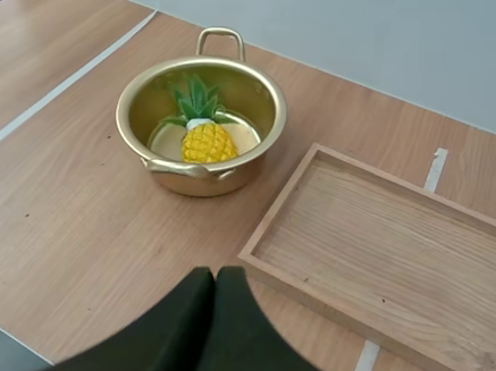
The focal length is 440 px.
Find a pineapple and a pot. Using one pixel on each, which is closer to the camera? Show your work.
Pineapple: at (208, 143), depth ≈ 42.6 cm
Pot: at (255, 103), depth ≈ 48.3 cm
Compare the depths: 42.6 < 48.3
Closer to the camera: pineapple
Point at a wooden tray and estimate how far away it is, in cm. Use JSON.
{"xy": [452, 288], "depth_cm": 39.0}
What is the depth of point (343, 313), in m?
0.360
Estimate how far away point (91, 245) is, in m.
0.409
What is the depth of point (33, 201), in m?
0.436
